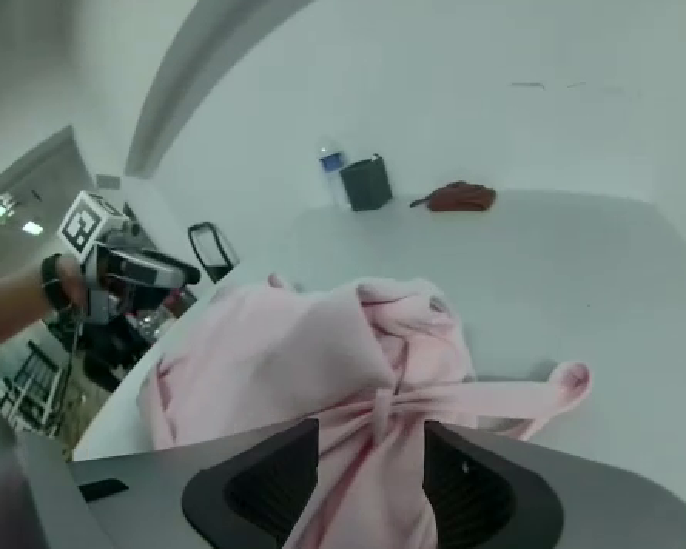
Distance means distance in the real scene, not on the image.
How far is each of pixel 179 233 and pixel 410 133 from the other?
1932mm

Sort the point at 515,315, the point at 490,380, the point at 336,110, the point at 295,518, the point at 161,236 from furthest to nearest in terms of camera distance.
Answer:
1. the point at 161,236
2. the point at 336,110
3. the point at 515,315
4. the point at 490,380
5. the point at 295,518

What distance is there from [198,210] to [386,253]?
1465mm

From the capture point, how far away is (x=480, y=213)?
41.9 cm

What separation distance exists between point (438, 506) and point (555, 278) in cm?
29.9

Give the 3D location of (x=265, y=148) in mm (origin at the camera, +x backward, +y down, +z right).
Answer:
(-806, -458, -282)

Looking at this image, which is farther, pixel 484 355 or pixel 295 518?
pixel 484 355

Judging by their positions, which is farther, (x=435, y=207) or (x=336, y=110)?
(x=336, y=110)

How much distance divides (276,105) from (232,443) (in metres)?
0.867

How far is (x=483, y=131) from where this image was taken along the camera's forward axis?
42.8cm

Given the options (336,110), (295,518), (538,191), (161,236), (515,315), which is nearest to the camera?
(295,518)

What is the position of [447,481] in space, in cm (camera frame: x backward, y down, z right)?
(-5.8, 7.3, 3.6)

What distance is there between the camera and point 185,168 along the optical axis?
1196mm

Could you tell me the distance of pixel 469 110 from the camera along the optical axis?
16.48 inches

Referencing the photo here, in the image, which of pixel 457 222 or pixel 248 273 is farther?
pixel 248 273

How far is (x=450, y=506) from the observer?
53mm

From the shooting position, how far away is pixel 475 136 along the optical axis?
44.3cm

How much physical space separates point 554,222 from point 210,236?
1677 millimetres

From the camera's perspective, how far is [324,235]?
1.938ft

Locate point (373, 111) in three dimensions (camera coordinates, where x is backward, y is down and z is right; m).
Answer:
(-0.541, -0.415, 0.069)

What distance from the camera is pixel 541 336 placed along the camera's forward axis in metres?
0.178

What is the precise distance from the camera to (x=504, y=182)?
0.458 m

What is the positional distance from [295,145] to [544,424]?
2.851 feet
